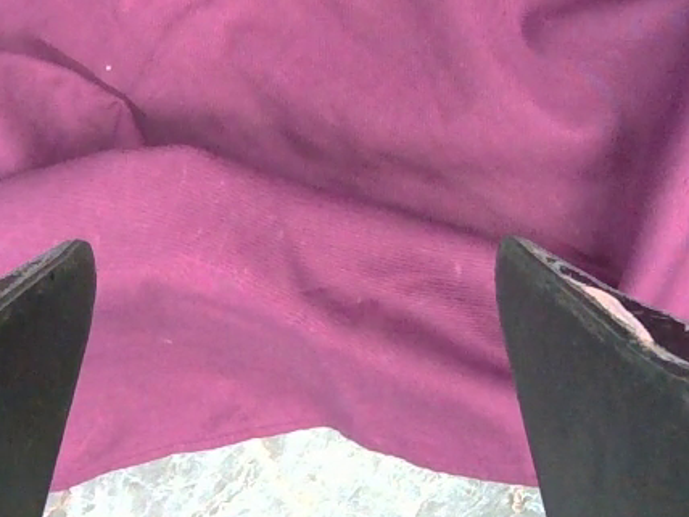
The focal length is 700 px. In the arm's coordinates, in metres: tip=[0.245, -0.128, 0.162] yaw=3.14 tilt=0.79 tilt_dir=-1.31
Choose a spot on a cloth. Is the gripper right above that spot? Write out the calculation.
Cloth: at (387, 28)
Spot straight below the gripper: (383, 167)
Error right in the image ~ 0.001 m
Error up in the image ~ 0.058 m
Image right, in the arm's axes = (cos(yaw), sin(yaw)) = (cos(3.14), sin(3.14)) = (-1.000, 0.002)
Image up, in the arm's axes = (-sin(yaw), cos(yaw)) = (-0.002, -1.000)
Move = error right * image right + error up * image up = 0.001 * (-1.000, 0.002) + 0.058 * (-0.002, -1.000) = (-0.001, -0.058) m
New position = tip + move = (0.245, -0.128) + (-0.001, -0.058) = (0.244, -0.186) m
Distance to move = sqrt((-0.001)**2 + (-0.058)**2) = 0.058 m
Lined up (within 0.02 m)? 0.058 >= 0.02, so no
